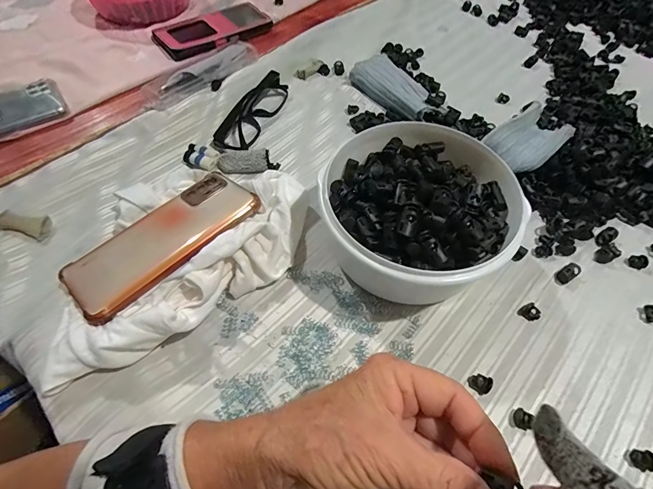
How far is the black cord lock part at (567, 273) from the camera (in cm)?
33.0
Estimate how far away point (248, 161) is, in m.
0.382
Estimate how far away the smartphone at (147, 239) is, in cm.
31.0
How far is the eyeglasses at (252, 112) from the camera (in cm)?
43.1
